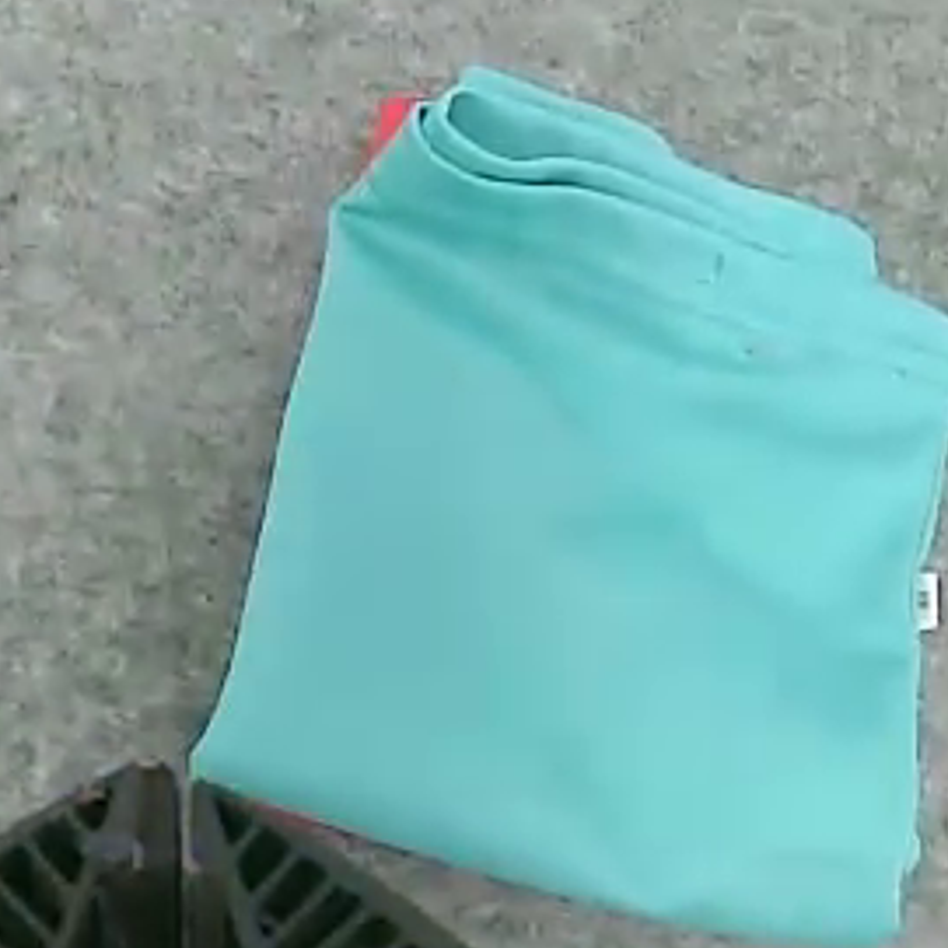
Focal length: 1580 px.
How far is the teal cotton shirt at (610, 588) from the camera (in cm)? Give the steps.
True span ≈ 15.3 cm
Endpoints: (534, 884), (716, 179)
Span in pixels = sqrt((716 - 534)^2 + (884 - 179)^2) = 728 px
Depth = focal length * true span / span in pixels = 1580 * 15.3 / 728 = 33.2 cm
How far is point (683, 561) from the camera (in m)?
0.32
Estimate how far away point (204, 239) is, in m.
0.36
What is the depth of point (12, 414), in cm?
33.4
